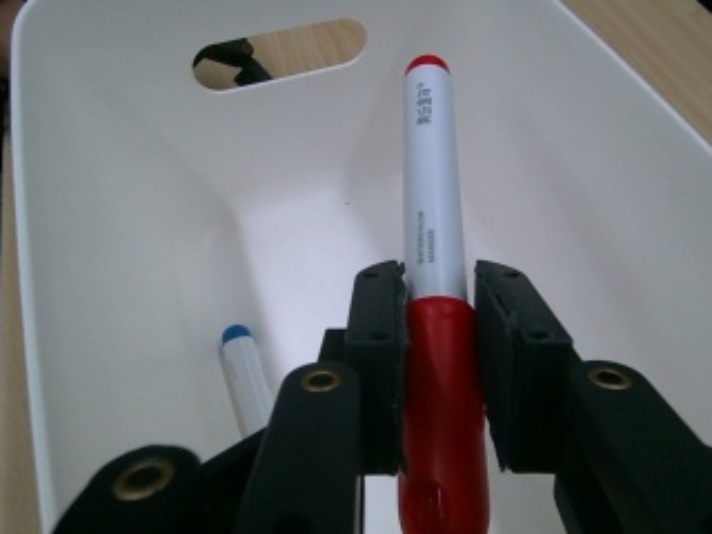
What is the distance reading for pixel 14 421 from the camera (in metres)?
0.241

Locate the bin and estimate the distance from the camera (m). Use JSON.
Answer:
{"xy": [664, 223], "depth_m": 0.156}

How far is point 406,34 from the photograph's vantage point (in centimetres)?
23.6

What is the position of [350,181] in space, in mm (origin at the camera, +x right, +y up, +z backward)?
(-3, 53, -298)

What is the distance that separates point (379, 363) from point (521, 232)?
18.7cm

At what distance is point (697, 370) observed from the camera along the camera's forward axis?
160 mm

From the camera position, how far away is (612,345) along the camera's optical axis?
20.1 cm

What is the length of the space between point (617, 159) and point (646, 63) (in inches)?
11.59

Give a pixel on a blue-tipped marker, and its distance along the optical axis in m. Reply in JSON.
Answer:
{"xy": [243, 370], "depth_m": 0.235}

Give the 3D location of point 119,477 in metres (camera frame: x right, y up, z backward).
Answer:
(-0.028, -0.025, -0.059)

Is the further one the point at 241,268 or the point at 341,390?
the point at 241,268

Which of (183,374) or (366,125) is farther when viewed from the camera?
(366,125)

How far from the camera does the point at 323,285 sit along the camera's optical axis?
273mm

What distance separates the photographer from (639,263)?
0.172m

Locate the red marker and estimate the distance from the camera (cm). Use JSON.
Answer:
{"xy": [432, 254], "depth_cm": 10.4}

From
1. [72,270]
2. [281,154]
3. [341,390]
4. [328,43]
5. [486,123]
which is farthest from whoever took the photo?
[328,43]

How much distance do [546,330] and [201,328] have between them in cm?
20.6

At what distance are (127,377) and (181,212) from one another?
131mm

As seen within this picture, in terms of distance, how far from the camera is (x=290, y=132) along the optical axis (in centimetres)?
26.1

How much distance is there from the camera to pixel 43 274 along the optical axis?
4.60 inches
